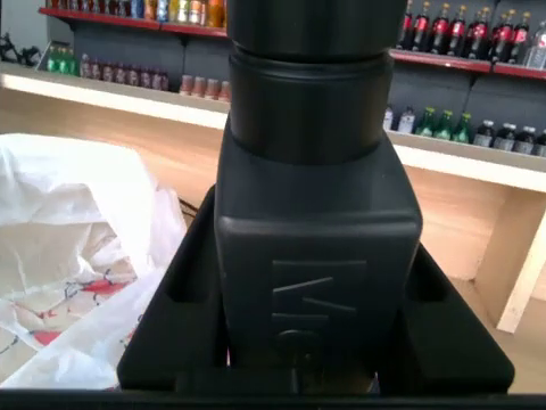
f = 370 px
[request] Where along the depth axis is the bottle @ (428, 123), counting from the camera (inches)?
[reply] 62.1in
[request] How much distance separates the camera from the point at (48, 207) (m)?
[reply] 0.418m
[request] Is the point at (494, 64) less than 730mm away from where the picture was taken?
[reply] no
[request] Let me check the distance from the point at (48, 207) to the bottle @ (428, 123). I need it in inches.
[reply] 59.6in
